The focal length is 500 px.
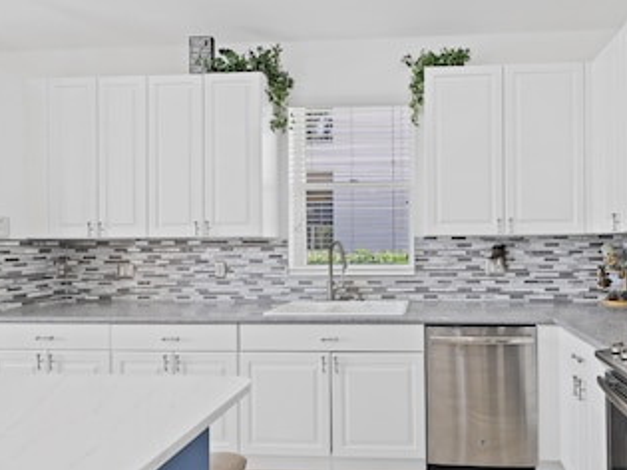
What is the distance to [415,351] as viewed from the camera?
2654 mm

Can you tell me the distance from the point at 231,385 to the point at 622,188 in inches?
80.6

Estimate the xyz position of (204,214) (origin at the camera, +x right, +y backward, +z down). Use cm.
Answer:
(-63, -330, -12)

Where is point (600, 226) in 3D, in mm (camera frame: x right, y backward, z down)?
(1590, -2511, -48)

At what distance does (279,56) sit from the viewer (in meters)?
3.47

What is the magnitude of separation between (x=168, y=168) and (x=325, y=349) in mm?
1518

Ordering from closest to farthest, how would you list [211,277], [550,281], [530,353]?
[530,353], [550,281], [211,277]

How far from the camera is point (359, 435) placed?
8.97 ft

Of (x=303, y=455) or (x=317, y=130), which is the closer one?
(x=303, y=455)

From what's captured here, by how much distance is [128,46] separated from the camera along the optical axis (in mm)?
3822

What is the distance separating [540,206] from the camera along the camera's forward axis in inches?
108

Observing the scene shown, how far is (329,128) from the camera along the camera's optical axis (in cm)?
344

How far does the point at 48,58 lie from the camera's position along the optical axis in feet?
13.0

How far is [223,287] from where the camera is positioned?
3.60 m

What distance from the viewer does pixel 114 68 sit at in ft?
12.7

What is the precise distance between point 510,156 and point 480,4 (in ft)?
3.13

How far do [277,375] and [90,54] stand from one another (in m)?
2.65

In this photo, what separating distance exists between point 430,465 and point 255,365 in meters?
1.11

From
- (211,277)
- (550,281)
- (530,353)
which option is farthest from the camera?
(211,277)

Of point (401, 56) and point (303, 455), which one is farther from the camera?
point (401, 56)

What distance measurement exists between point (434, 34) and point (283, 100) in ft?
3.56

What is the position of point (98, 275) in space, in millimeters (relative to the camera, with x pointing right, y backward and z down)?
(-1433, -3829, 293)

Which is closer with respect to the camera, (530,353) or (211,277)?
(530,353)
